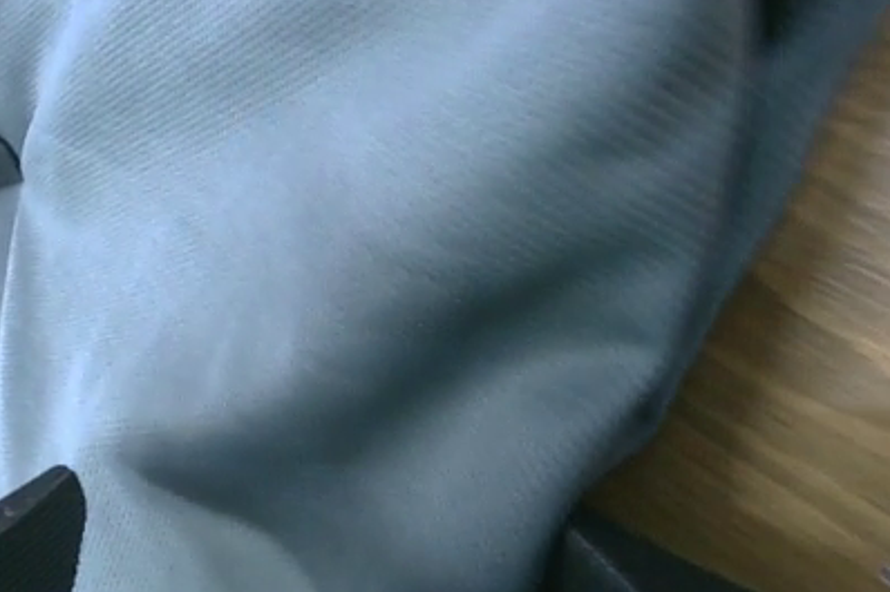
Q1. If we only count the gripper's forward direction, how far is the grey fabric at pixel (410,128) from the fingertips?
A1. Around 14 mm

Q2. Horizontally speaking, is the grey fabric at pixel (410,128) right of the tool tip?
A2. Yes

